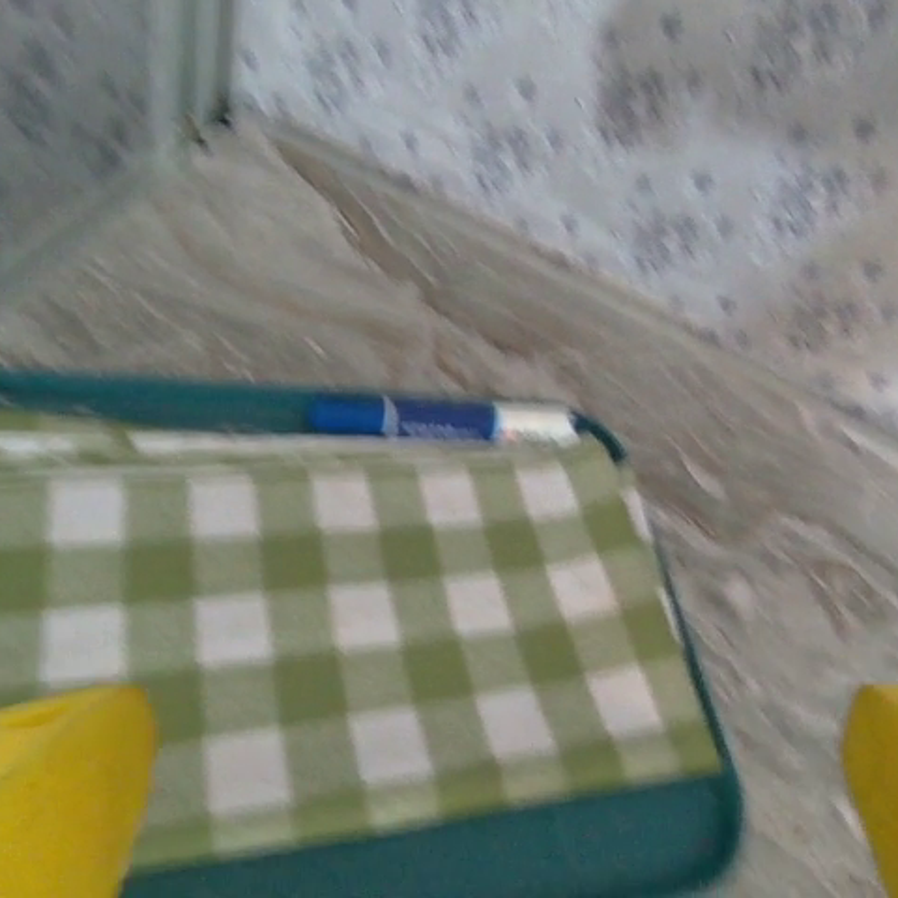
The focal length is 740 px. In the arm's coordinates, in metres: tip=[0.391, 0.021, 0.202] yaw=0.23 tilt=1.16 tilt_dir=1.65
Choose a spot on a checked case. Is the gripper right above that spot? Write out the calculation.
Checked case: pixel (290, 618)
Going straight down, the gripper lands: below the picture
Offset right in the picture ≈ -0.019 m
Offset up in the picture ≈ 0.094 m
Picture right, in the arm's axes = (cos(yaw), sin(yaw)) = (cos(0.23), sin(0.23)) = (0.974, 0.228)
Picture up, in the arm's axes = (-sin(yaw), cos(yaw)) = (-0.228, 0.974)
Move = offset right × picture right + offset up × picture up = -0.019 × (0.974, 0.228) + 0.094 × (-0.228, 0.974) = (-0.040, 0.087) m
New position = tip + move = (0.391, 0.021) + (-0.040, 0.087) = (0.351, 0.108) m
Length of the move = √((-0.040)² + 0.087²) = 0.096 m
Lined up (within 0.02 m)? 0.096 ≥ 0.02, so no
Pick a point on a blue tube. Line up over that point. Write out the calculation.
Blue tube: pixel (421, 418)
Going straight down, the gripper lands: below the picture
Offset right in the picture ≈ 0.021 m
Offset up in the picture ≈ 0.194 m
Picture right, in the arm's axes = (cos(yaw), sin(yaw)) = (cos(0.23), sin(0.23)) = (0.974, 0.228)
Picture up, in the arm's axes = (-sin(yaw), cos(yaw)) = (-0.228, 0.974)
Move = offset right × picture right + offset up × picture up = 0.021 × (0.974, 0.228) + 0.194 × (-0.228, 0.974) = (-0.024, 0.194) m
New position = tip + move = (0.391, 0.021) + (-0.024, 0.194) = (0.367, 0.215) m
Length of the move = √((-0.024)² + 0.194²) = 0.195 m
Lined up already (within 0.02 m)? 0.195 ≥ 0.02, so no
